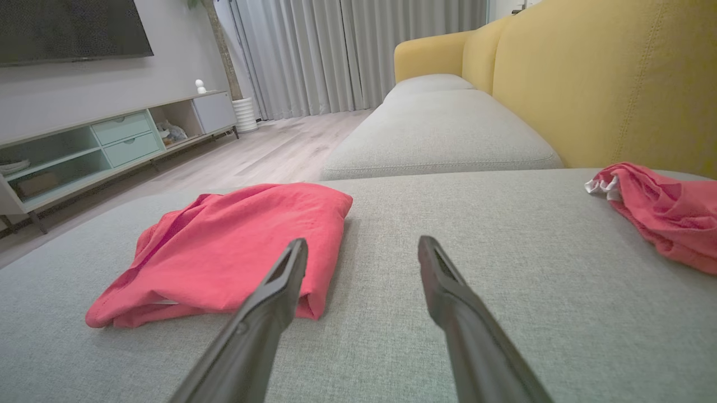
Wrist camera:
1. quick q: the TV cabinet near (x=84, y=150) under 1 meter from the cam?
No.
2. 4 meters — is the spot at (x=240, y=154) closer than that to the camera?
Yes.
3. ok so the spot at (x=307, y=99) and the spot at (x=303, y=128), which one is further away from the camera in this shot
spot at (x=307, y=99)
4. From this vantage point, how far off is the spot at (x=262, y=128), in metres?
3.35
